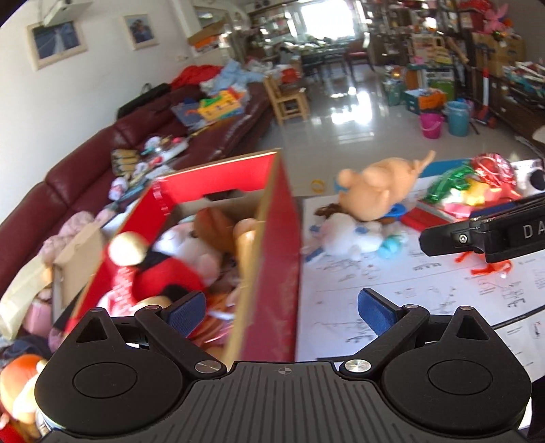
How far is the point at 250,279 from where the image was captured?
0.231m

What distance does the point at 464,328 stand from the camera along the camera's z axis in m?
0.074

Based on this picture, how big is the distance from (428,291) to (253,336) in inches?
12.08

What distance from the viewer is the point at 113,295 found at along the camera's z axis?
0.232 m

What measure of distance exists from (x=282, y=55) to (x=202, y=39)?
1.725m

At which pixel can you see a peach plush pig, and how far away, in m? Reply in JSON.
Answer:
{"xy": [378, 191], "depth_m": 0.430}

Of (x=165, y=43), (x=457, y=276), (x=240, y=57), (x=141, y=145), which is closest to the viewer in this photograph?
(x=457, y=276)

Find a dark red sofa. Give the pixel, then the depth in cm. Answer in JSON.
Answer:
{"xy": [85, 160], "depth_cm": 120.0}

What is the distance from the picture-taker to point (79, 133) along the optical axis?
1273 millimetres

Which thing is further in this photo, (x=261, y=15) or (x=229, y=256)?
(x=261, y=15)

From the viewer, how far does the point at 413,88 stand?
7.449ft

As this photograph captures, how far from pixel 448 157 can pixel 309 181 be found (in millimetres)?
981

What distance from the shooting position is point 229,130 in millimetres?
1765

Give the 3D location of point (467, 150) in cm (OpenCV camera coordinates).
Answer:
(129.1, -57.4, 138.2)

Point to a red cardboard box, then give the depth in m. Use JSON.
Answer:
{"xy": [277, 238], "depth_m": 0.334}

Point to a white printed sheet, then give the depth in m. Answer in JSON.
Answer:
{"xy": [425, 289], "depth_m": 0.371}

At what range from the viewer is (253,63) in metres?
2.721

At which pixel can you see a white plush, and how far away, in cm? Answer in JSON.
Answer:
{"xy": [344, 235], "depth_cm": 43.8}

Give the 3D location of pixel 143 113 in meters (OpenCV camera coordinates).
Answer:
(-1.124, -0.946, 1.662)

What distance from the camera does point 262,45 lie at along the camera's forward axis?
3.876 m

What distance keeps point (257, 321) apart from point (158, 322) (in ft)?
0.532

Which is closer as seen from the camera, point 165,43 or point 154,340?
point 154,340
